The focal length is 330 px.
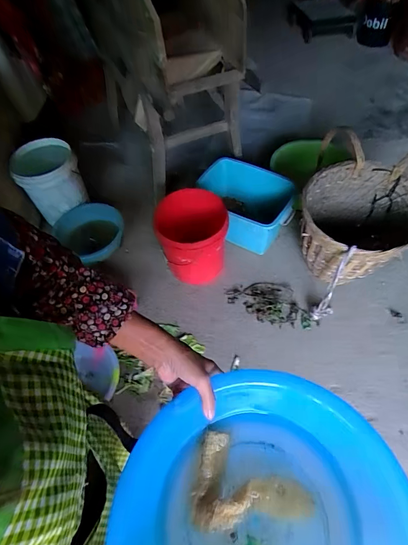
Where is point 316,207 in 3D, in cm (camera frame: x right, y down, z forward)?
(49.6, -28.4, 146.8)

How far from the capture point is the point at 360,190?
4.586 feet

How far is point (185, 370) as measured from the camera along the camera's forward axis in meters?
0.47

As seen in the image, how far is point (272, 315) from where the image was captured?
55.74 inches

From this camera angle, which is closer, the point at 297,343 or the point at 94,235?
the point at 297,343

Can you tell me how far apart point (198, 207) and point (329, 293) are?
0.61 metres

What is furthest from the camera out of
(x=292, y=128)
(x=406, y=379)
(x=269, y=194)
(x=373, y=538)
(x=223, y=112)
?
(x=292, y=128)

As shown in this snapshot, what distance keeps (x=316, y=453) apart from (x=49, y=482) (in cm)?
38.0

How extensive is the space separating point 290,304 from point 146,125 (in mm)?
946

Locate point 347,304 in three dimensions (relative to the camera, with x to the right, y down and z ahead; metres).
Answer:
(0.630, 0.140, 1.463)

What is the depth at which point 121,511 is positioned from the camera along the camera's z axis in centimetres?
39.8

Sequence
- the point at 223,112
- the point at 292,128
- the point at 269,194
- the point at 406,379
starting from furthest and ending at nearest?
the point at 292,128 > the point at 269,194 > the point at 223,112 > the point at 406,379

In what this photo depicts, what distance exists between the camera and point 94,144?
1993mm

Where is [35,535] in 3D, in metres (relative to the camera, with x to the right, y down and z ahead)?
(-0.096, 0.149, 0.189)

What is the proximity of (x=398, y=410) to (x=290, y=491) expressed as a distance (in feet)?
3.25

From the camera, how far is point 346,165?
51.98 inches

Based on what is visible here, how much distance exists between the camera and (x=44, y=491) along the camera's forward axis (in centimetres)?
19.9

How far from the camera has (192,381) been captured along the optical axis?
469 millimetres

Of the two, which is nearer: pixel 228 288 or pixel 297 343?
pixel 297 343

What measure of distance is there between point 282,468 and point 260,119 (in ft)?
7.12

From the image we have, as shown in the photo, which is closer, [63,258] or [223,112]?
[63,258]

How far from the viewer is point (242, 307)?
57.97 inches

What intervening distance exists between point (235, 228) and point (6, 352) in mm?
1334
